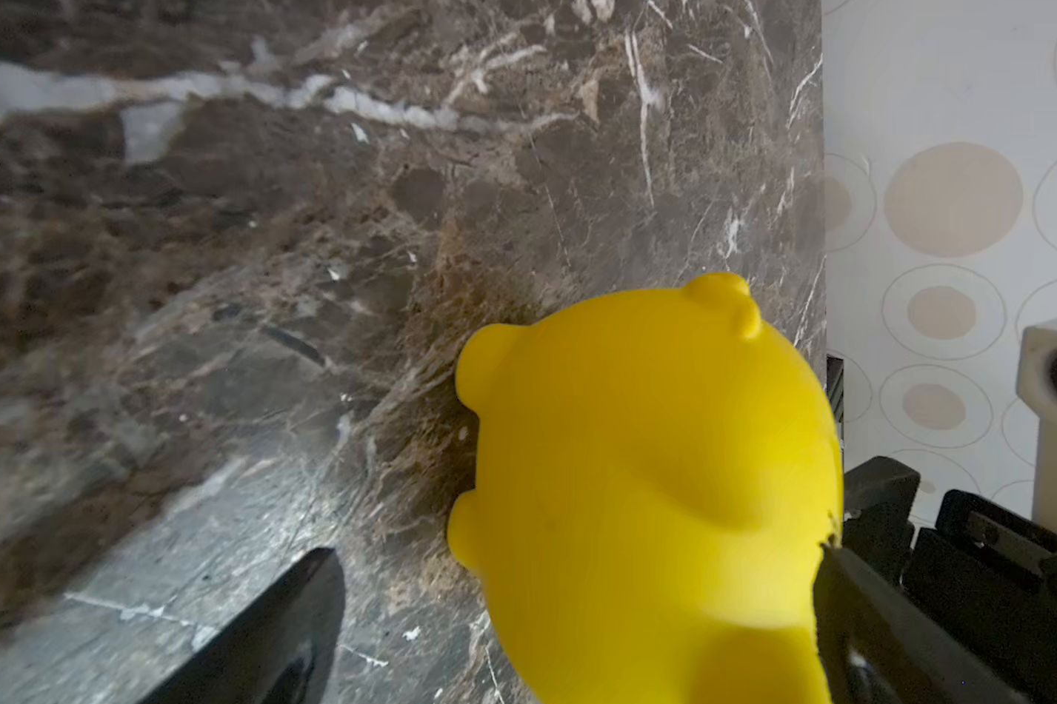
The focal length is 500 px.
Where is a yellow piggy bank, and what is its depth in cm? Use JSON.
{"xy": [650, 511], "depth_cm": 10.5}
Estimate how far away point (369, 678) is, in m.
0.141
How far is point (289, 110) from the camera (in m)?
0.113
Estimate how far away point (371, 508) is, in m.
0.137
